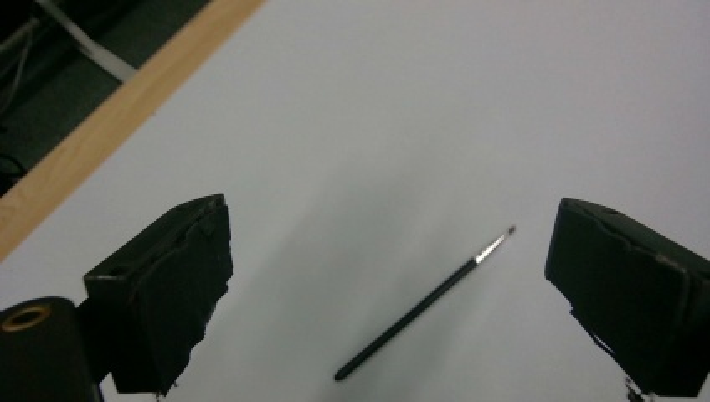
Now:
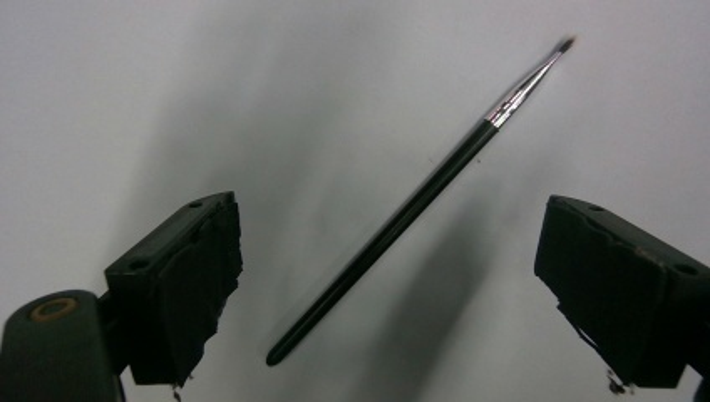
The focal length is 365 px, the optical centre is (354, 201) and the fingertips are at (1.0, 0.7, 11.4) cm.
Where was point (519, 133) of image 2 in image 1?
[489, 268]
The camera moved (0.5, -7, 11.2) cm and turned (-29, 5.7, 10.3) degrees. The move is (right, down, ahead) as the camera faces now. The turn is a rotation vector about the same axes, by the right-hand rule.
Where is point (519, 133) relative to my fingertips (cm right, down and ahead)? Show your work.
Same point in image 1: (489, 268)
Lens distortion: small
Corrected for the turn = (489, 268) rotated by (29, -5.7, -10.3) degrees = (447, 57)
Parallax in y = 57 - 133 = -76 px
Pixels from centre = 57 - 201 = -144 px
Depth = (focal length · move down - pixels from centre · move ahead) / parallax = (365 · (-7) - (-144) · 11.2) / (-76) = (-2555 - (-1612.8)) / (-76) = -942.2 / (-76) = 12.4 cm
Right of the camera = (x - centre x) · depth / focal length = (519 - 354) · 12.4 / 365 = 5.6 cm
Down from the camera = (y - centre y) · depth / focal length = (133 - 201) · 12.4 / 365 = -2.3 cm
From the fingertips = (right, down, depth) - fingertips = (5.6, -2.3, 12.4) - (1.0, 0.7, 11.4) = (4.6, -3.0, 1.0) cm
Between the fingers? no
